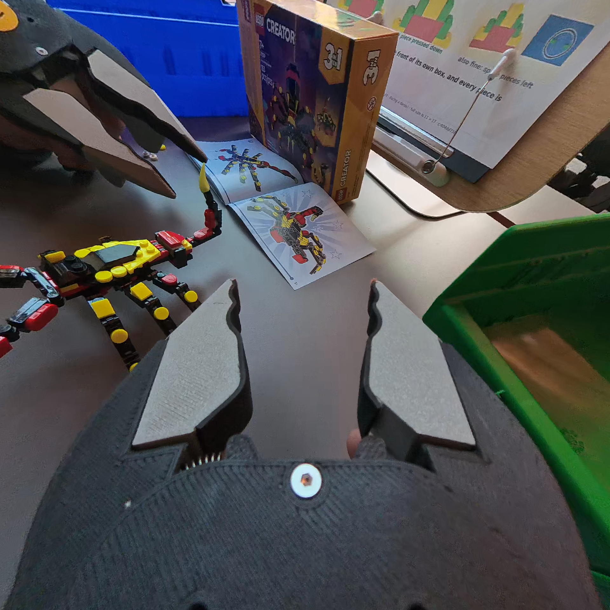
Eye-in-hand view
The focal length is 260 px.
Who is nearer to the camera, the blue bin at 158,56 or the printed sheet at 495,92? the printed sheet
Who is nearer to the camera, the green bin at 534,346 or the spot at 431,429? the spot at 431,429
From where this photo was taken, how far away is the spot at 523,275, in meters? 0.171 m
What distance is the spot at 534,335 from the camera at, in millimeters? 221 mm
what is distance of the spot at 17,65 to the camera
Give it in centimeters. 17.1 cm
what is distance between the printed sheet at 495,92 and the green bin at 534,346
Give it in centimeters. 21.2 cm
